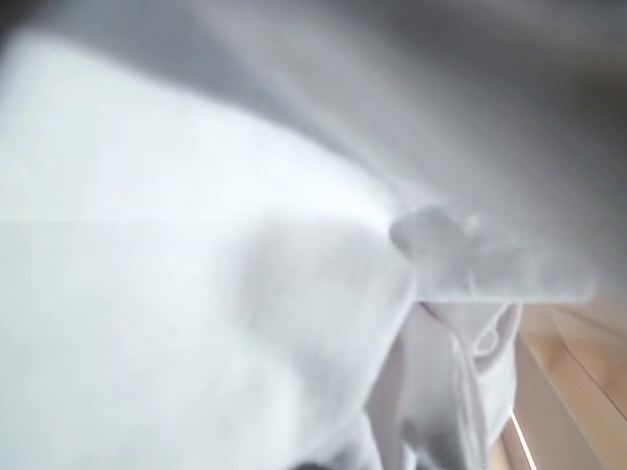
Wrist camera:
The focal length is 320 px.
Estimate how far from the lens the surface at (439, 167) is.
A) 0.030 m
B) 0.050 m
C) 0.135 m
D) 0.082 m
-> C) 0.135 m
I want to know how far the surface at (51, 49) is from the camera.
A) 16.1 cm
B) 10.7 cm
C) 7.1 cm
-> B) 10.7 cm
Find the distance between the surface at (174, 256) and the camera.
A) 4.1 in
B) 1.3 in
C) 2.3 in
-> A) 4.1 in
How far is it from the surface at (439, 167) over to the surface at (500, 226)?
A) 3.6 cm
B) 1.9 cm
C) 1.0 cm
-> A) 3.6 cm
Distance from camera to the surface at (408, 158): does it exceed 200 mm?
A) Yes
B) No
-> B) No
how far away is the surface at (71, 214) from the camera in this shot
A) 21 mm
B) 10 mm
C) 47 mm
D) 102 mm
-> D) 102 mm
